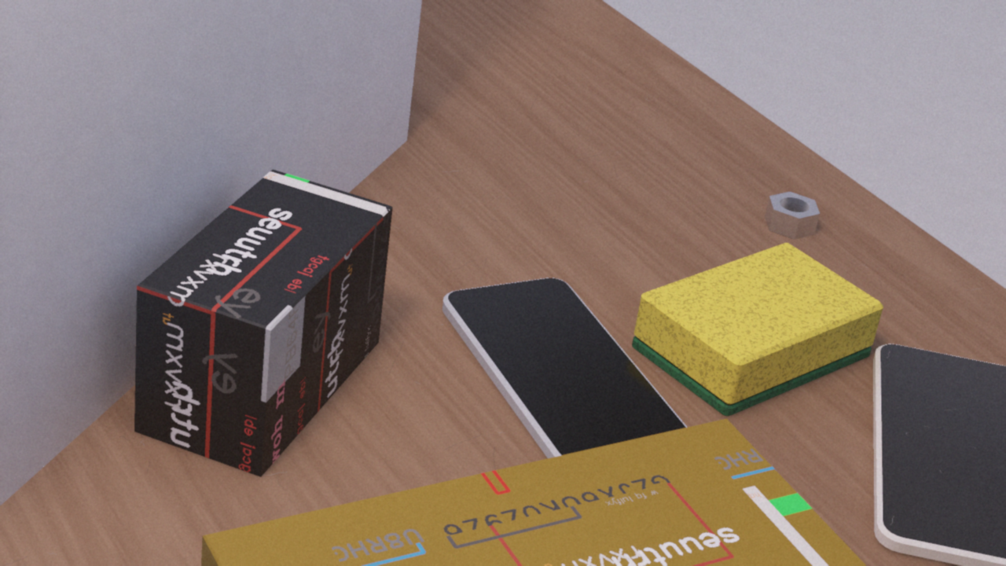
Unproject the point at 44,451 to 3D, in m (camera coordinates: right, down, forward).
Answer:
(-0.187, 0.069, 0.728)

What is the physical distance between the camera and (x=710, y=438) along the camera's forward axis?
2.280 ft

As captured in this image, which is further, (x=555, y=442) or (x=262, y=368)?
(x=555, y=442)

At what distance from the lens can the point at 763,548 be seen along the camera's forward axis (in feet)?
2.106

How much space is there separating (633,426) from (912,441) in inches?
5.10

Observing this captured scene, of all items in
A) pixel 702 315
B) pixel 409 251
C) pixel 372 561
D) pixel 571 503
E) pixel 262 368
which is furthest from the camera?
pixel 409 251

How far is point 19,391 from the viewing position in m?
0.694

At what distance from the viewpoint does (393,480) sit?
752mm

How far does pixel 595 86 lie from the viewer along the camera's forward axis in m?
1.105

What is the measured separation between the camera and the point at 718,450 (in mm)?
689

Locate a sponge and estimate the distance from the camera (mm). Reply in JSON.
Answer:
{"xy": [755, 327], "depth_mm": 830}

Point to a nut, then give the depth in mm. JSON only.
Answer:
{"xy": [791, 215], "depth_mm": 965}

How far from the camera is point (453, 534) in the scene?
2.058ft

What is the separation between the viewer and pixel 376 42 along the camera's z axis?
0.925m

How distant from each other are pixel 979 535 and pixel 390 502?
0.890ft

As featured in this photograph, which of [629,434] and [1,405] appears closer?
[1,405]

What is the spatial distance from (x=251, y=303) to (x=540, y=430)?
0.478 ft

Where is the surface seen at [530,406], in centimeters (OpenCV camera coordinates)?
(1.2, 5.5, 79.5)

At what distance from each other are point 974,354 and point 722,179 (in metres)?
0.193
